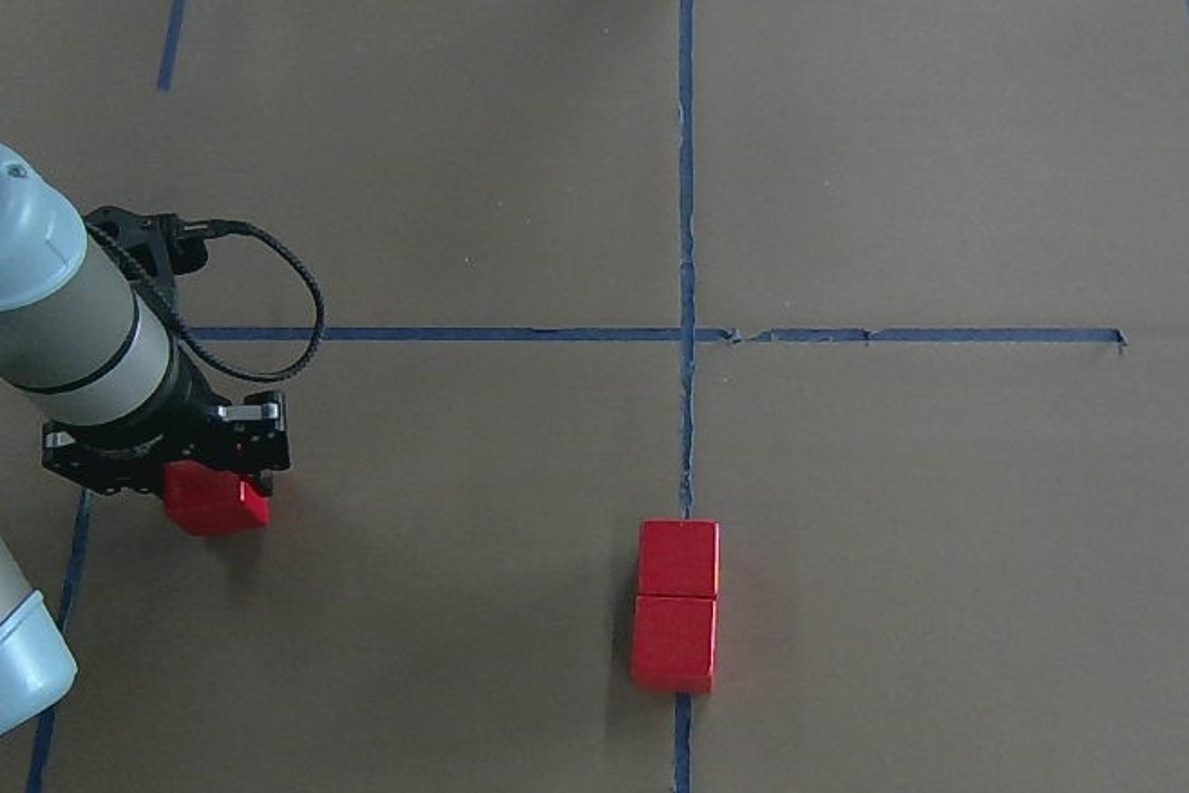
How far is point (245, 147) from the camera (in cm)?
94.5
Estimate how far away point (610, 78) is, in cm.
97.6
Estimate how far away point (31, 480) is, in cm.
85.5
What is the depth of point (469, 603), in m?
0.83
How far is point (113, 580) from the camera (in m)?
0.83
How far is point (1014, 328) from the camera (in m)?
0.90
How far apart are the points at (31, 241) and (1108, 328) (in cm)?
67.7
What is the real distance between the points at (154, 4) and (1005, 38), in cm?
66.7
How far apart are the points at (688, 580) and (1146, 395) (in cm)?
35.8
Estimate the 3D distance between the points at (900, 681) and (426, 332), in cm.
40.9
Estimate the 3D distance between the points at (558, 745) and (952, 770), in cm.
24.8
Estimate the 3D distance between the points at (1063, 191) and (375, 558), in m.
0.56
